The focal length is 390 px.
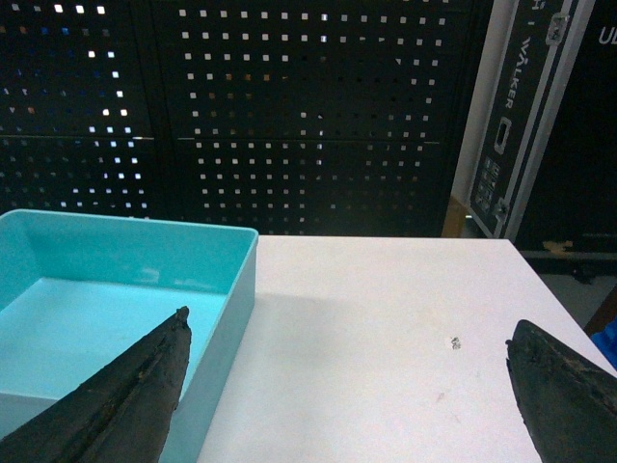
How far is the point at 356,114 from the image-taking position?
0.783 m

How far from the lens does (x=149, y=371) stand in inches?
3.10

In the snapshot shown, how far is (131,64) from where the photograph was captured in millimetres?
726

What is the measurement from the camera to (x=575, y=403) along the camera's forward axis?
7.7 cm

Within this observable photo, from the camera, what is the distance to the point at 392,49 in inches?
28.40

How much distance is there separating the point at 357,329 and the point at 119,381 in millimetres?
400

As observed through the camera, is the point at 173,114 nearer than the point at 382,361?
No

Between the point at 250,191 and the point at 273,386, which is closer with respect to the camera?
the point at 273,386

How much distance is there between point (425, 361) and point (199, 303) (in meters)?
0.279

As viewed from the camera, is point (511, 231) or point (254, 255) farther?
point (511, 231)

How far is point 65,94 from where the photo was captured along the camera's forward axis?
756mm

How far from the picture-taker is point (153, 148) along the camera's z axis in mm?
812

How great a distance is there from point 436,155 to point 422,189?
0.262ft

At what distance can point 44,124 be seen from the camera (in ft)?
2.583

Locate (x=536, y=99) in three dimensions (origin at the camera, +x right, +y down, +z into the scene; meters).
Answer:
(0.761, -0.482, 1.322)

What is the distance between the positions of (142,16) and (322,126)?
0.380m

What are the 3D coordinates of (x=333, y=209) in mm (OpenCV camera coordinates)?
(40, -68, 889)
